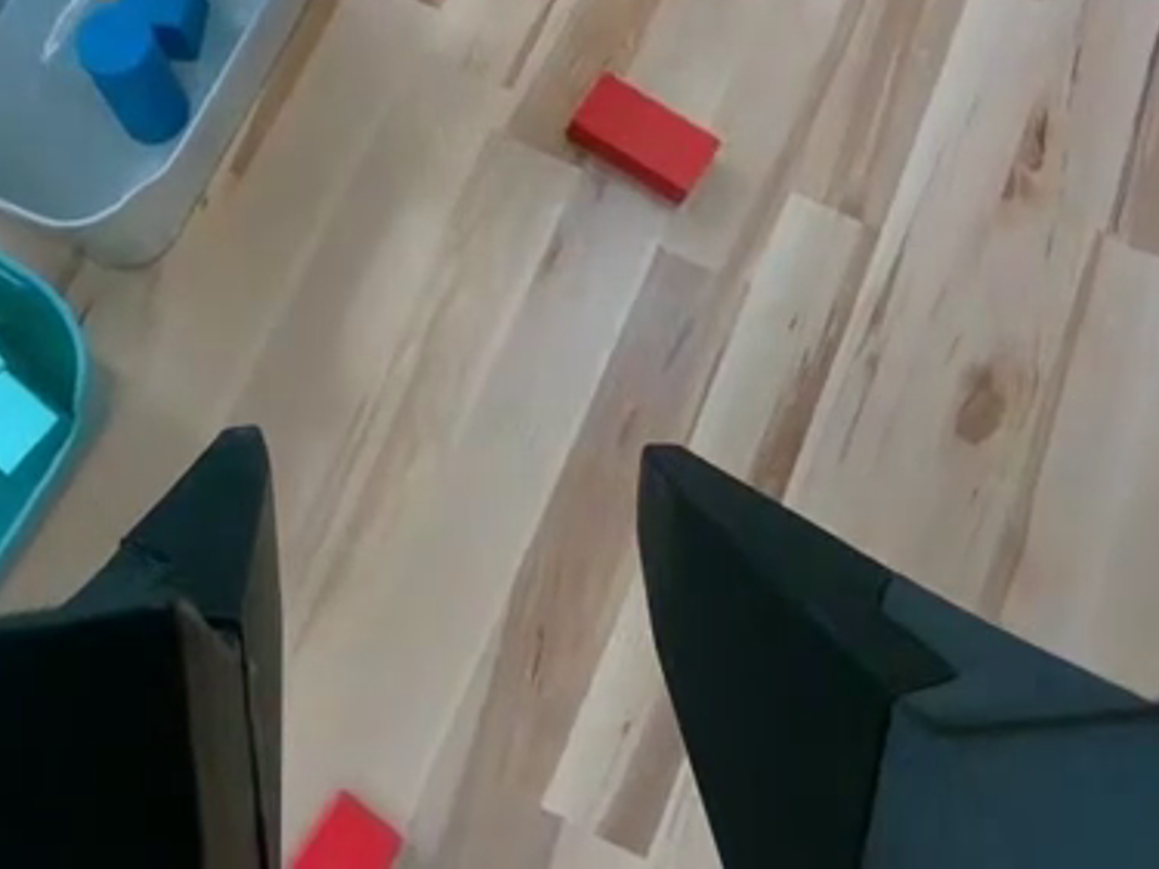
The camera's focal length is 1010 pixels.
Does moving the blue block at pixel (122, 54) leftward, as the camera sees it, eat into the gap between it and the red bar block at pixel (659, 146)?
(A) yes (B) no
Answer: (B)
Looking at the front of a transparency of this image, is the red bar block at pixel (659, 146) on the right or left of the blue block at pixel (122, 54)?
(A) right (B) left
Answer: (A)
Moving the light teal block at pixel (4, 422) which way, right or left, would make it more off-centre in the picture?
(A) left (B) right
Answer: (A)
